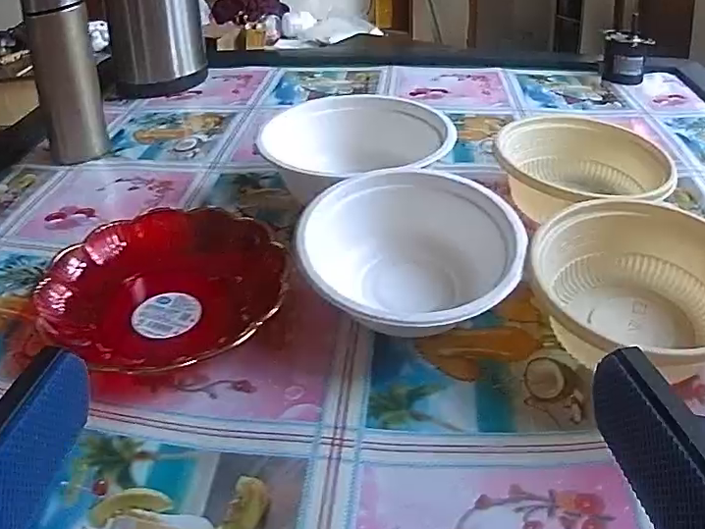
Does the right half of the photo contain less or more of the red scalloped plate @ (167, 290) than the left half?
Answer: less
With 12 o'clock as straight ahead, which is closer to the direction of the red scalloped plate @ (167, 290) for a viewer in front of the camera looking back at it: 3 o'clock or 9 o'clock?
Answer: 3 o'clock
